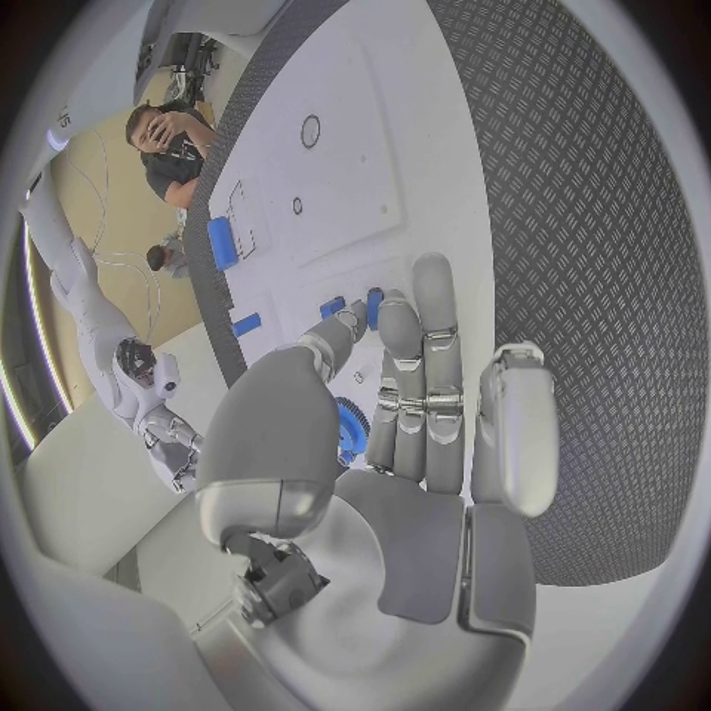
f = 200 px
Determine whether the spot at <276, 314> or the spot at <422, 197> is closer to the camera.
the spot at <422, 197>
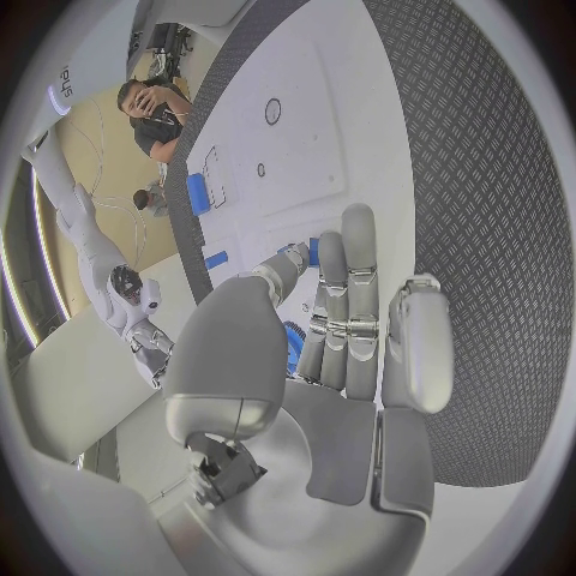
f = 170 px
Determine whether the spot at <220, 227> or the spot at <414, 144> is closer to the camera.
the spot at <414, 144>
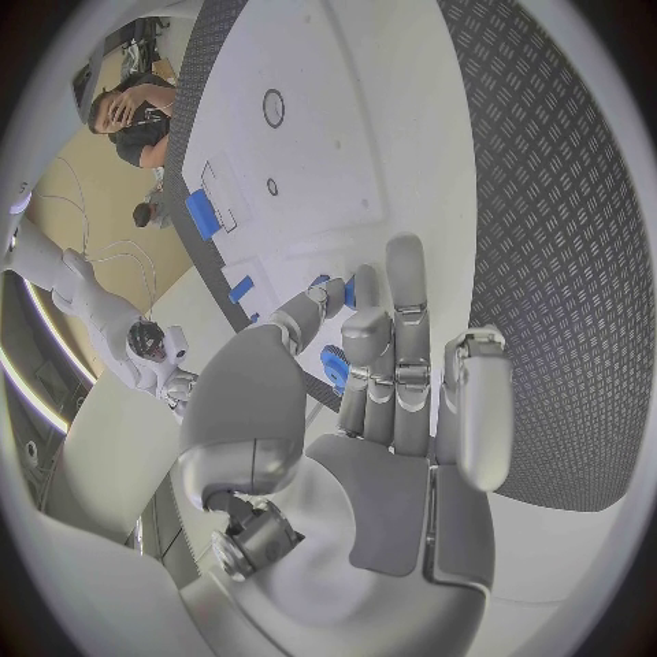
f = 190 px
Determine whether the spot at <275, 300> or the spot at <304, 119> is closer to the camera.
the spot at <304, 119>
